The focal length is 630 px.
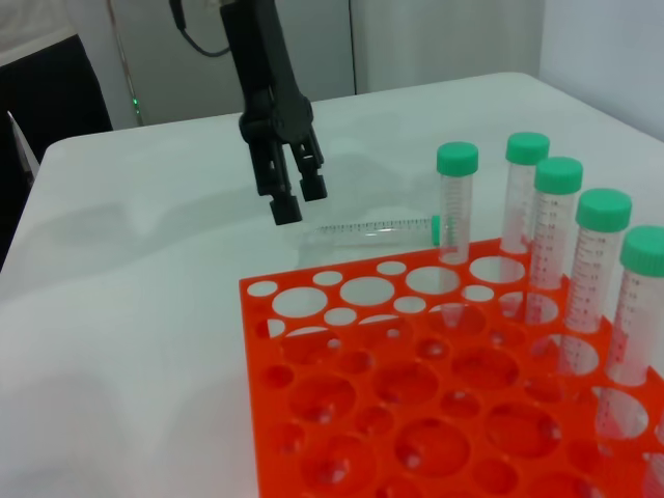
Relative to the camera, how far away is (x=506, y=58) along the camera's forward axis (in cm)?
106.2

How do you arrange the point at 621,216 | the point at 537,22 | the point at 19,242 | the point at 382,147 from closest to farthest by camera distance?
the point at 621,216, the point at 19,242, the point at 382,147, the point at 537,22

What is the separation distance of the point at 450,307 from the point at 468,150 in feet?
0.270

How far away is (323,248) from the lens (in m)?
0.507

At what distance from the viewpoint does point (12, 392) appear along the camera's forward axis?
0.384 m

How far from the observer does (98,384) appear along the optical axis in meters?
0.386

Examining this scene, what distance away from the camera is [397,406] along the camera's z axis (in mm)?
275

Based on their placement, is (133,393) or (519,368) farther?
(133,393)

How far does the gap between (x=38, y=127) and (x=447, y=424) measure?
124.8 centimetres

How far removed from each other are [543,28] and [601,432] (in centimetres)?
67.7

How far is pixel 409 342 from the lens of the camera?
0.313 m

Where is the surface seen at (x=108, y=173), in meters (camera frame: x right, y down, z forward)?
(-0.239, -0.080, 0.655)

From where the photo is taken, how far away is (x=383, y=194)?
1.907ft

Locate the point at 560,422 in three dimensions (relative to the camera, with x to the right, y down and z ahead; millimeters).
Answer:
(93, 72, 266)

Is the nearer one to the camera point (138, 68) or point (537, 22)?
point (537, 22)

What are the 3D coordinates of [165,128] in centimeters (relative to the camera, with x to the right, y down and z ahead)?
(-21.0, -14.9, 76.1)

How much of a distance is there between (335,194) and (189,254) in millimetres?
152

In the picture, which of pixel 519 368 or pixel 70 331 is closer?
pixel 519 368

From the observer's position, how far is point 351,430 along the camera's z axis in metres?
0.266

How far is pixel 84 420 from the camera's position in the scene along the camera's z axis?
0.361m

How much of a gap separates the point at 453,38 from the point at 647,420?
43.33 inches

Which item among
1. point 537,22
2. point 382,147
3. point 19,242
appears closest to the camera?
point 19,242

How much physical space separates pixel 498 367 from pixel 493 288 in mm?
51
